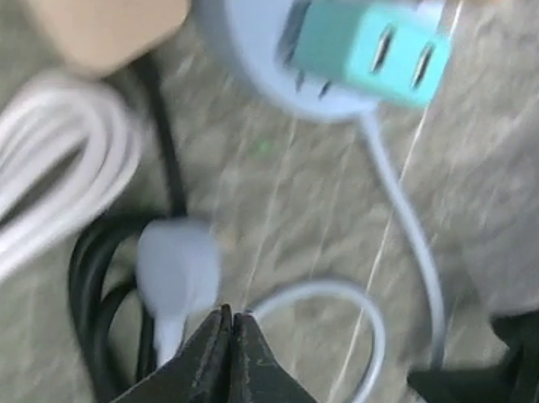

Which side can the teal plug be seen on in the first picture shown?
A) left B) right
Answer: B
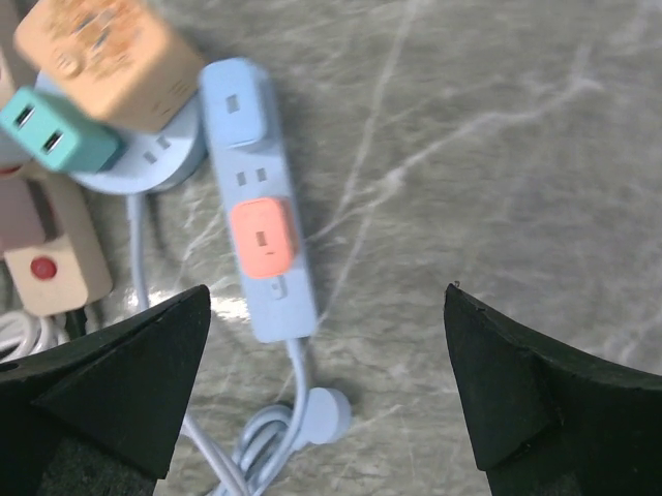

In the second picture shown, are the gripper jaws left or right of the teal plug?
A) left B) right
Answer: B
